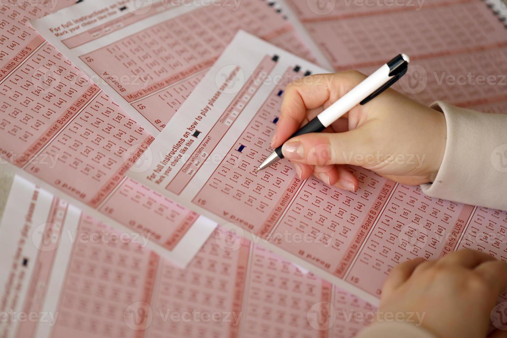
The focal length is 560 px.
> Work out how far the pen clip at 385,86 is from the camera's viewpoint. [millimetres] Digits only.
389
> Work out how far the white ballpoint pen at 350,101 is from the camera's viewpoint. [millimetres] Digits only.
389
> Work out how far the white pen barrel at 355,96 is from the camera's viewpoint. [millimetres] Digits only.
387
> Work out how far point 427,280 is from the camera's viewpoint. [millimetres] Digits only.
353
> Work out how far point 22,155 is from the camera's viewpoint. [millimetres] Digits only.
384
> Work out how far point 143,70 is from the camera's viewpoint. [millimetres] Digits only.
447
